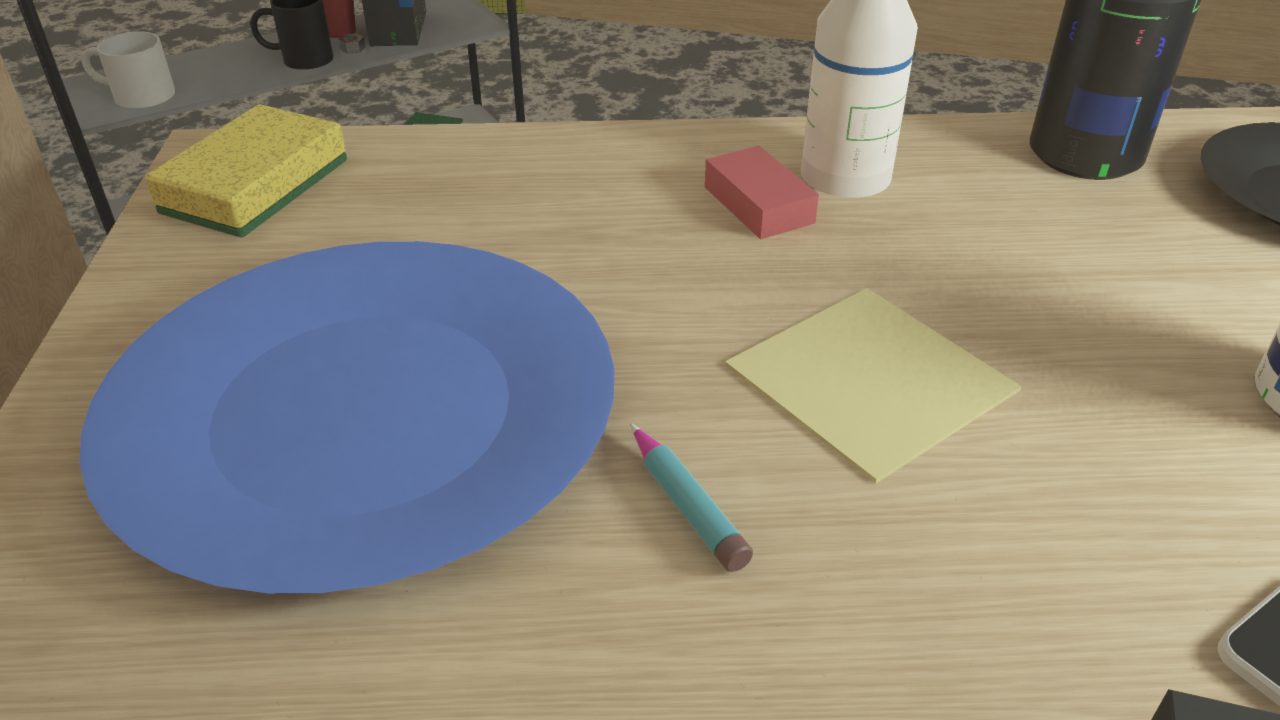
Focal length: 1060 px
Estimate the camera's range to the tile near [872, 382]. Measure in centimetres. About 54.9 centimeters
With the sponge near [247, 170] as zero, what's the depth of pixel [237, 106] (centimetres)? About 214.9 centimeters
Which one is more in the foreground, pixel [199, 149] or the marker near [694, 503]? The marker near [694, 503]
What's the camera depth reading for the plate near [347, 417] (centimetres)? About 52.7 centimeters
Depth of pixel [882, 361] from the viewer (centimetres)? About 56.1 centimeters
